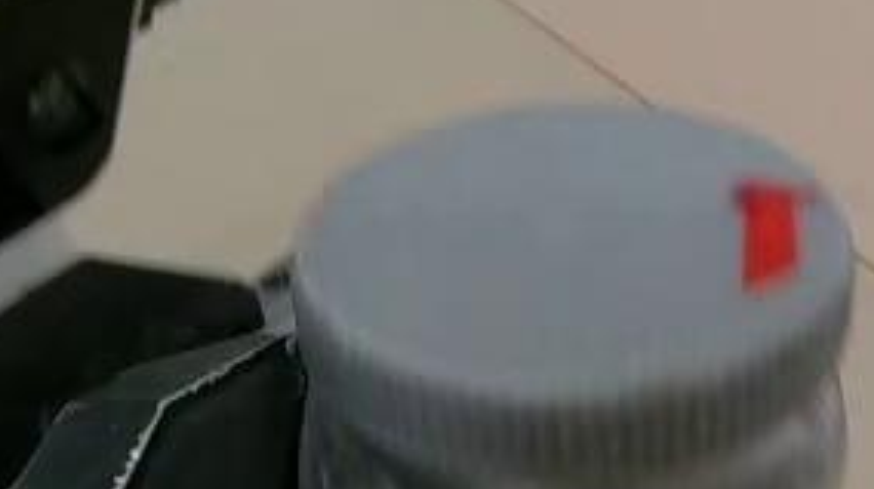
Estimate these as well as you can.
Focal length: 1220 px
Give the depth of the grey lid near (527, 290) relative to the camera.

9.4 centimeters.

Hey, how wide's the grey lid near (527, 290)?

4.4 centimeters.

